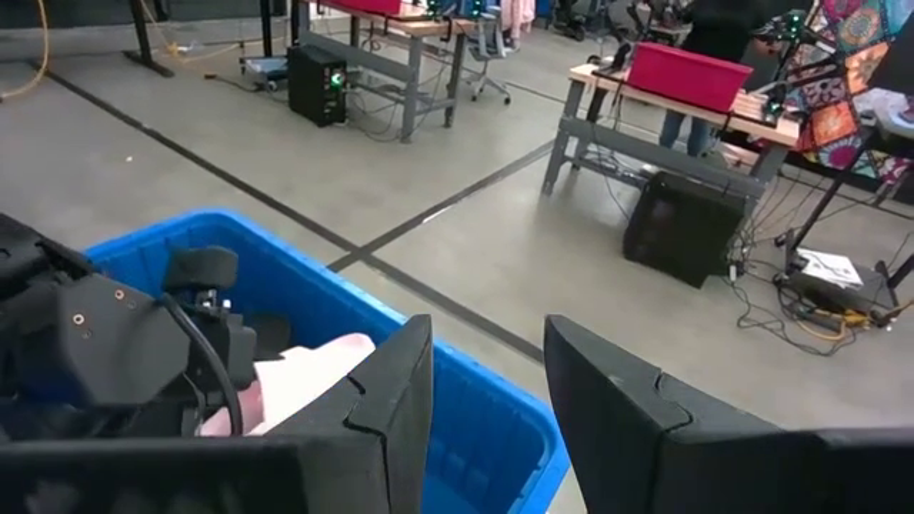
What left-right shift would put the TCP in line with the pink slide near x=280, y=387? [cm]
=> Looks like 15.7 centimeters to the left.
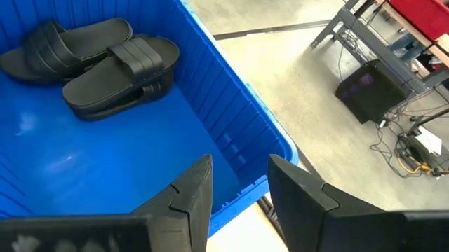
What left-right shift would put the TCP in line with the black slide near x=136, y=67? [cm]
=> Looks like 19.2 centimeters to the left.
